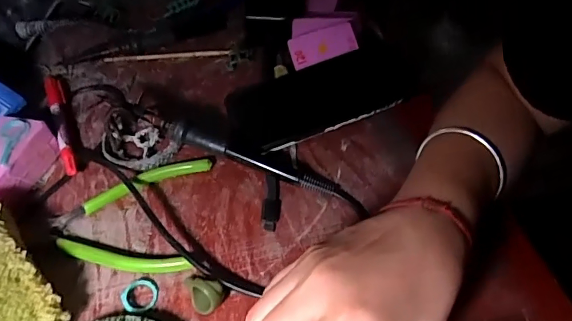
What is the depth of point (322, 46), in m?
0.451
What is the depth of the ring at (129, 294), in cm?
29.9
